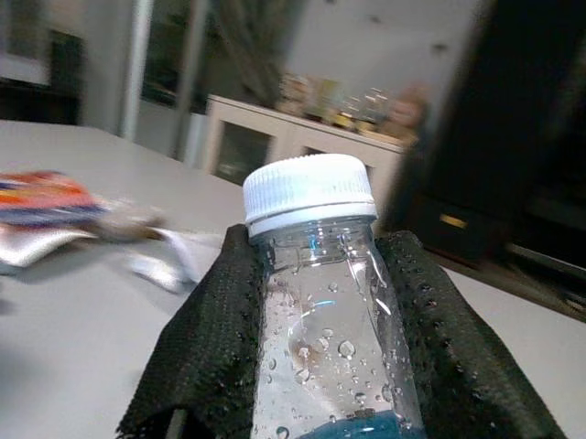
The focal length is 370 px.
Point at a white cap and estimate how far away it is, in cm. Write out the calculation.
Position in the image: (309, 187)
Edge pixels: (244, 201), (368, 182)
Apparent size = √((368 - 244)² + (201 - 182)²) = 125 px
True size ≈ 3.0 cm
Distance from the camera = focal length · true size / apparent size = 370 · 3.0 / 125 = 8.9 cm
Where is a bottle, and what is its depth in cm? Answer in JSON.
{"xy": [334, 377], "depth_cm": 7.6}
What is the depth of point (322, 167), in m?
0.083
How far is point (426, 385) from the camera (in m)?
0.065
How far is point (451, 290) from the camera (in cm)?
7.2
